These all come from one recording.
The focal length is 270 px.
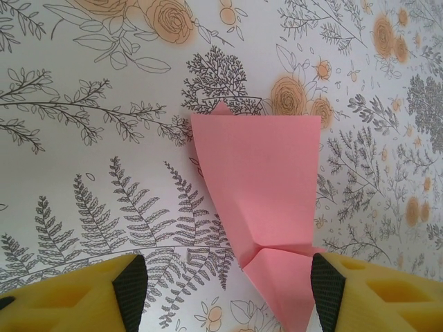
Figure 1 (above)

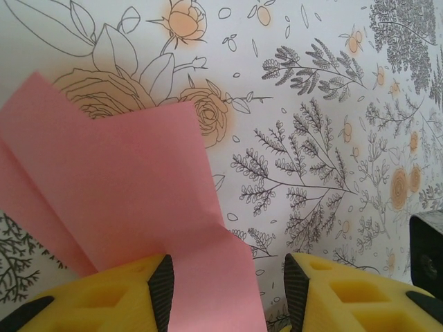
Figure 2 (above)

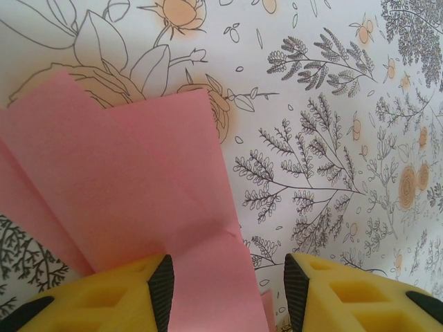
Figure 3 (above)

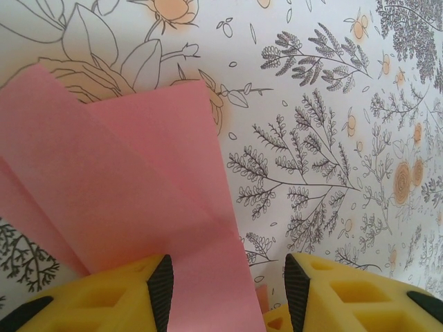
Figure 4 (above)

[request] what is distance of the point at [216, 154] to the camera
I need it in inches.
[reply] 4.2 inches
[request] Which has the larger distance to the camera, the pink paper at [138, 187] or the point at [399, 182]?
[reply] The point at [399, 182]
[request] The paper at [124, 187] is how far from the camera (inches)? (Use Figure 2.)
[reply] 3.6 inches
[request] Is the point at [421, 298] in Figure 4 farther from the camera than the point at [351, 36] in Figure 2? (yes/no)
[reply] No
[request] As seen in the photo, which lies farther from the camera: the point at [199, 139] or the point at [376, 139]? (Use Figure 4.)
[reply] The point at [376, 139]
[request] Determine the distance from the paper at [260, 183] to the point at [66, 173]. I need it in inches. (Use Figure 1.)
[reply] 4.5 inches
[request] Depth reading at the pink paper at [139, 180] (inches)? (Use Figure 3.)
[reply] 3.5 inches
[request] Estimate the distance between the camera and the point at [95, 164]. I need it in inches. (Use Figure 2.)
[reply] 3.5 inches
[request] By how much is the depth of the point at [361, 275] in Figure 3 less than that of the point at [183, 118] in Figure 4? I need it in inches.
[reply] 1.0 inches
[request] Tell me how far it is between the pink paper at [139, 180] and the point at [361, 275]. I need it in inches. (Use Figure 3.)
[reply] 2.8 inches
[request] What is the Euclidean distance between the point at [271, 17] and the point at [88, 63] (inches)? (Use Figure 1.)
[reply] 5.4 inches
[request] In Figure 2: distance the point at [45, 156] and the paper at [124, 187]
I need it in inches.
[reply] 1.0 inches
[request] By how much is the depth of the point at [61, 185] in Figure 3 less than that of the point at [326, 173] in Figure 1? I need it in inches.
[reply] 6.6 inches
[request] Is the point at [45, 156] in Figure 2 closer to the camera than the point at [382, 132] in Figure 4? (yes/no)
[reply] Yes
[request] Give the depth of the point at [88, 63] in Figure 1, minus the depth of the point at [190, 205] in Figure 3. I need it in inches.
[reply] 1.3 inches
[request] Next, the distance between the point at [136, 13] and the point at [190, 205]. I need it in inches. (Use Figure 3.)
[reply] 2.7 inches
